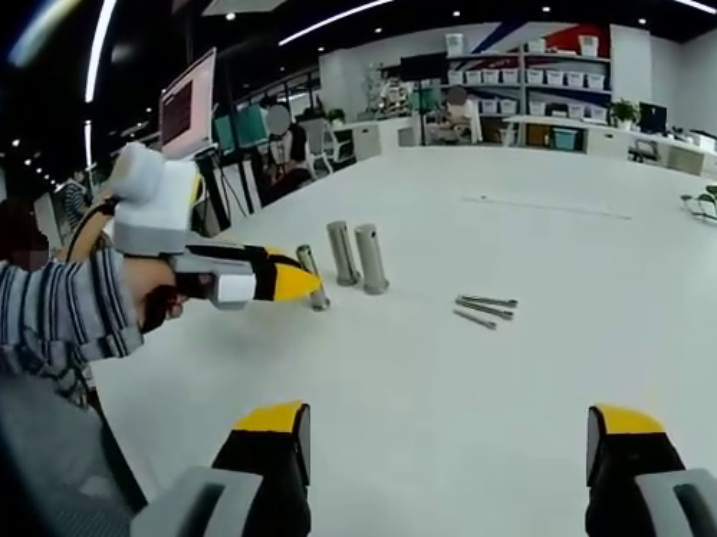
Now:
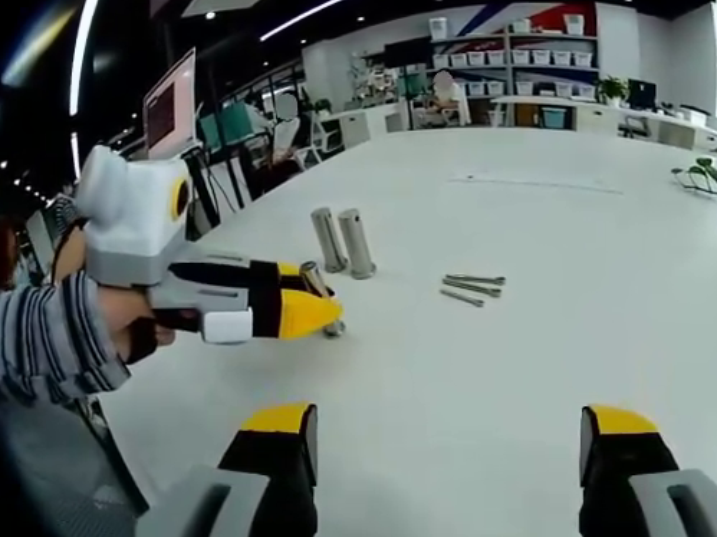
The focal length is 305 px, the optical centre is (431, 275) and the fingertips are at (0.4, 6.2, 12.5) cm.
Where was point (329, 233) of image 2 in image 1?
[344, 246]
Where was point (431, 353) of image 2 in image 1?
[442, 372]
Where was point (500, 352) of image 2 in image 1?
[511, 374]
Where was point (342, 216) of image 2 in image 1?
[358, 230]
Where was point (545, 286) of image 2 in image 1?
[556, 310]
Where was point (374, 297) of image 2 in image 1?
[386, 313]
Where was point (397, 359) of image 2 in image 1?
[406, 375]
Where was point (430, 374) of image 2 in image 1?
[440, 392]
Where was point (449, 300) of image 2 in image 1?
[462, 321]
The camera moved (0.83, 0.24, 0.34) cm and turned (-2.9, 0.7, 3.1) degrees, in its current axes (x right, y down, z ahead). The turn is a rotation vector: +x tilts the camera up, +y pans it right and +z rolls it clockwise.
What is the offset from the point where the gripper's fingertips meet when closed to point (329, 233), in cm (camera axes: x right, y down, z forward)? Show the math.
Same point in image 1: (344, 246)
Lens distortion: small
Corrected for the turn = (344, 246) rotated by (2.9, -0.7, -3.1) degrees = (338, 235)
Parallax in x = 338 - 329 = 9 px, too small to triangulate
Depth by eye: about 28.4 cm
Right of the camera: about -9.9 cm
Down from the camera: about -4.1 cm
From the fingertips = (right, down, depth) - fingertips = (-9.9, -4.1, 28.4) - (0.4, 6.2, 12.5) = (-10.3, -10.3, 15.9) cm
Is that point where the fingertips would close? no
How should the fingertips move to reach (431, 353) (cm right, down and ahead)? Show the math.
Same point in image 1: (442, 372)
Lens distortion: small
Corrected for the turn = (442, 372) rotated by (2.9, -0.7, -3.1) degrees = (443, 355)
Parallax in x = 443 - 431 = 12 px
Pixels from centre = 443 - 431 = 12 px
Depth = (focal length * move right - pixels from centre * move ahead) / parallax = (305 * 0.83 - 12 * 0.34) / 12 = (253.15 - 4.08) / 12 = 249.07 / 12 = 20.8 cm
Right of the camera: about 0.0 cm
Down from the camera: about 5.5 cm
From the fingertips = (right, down, depth) - fingertips = (0.0, 5.5, 20.8) - (0.4, 6.2, 12.5) = (-0.4, -0.7, 8.3) cm
Is that point where the fingertips would close? no
